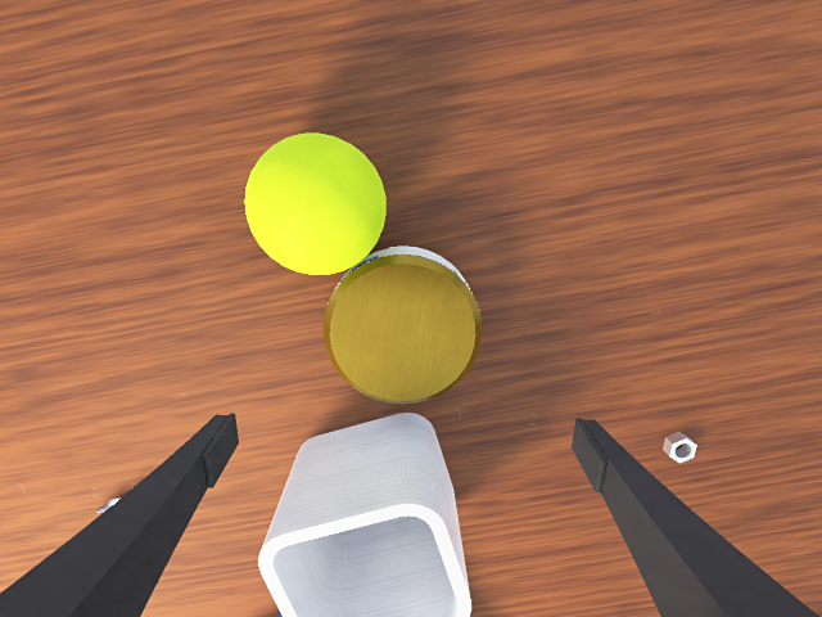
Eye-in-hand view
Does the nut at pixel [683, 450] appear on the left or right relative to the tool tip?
right
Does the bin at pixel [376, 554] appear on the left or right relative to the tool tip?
left
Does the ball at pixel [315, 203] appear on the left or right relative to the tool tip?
left
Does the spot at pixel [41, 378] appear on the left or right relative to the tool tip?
left
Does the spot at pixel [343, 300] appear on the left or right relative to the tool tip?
left
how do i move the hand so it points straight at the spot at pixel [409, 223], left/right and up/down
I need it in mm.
1 millimetre to the right, then 36 millimetres up
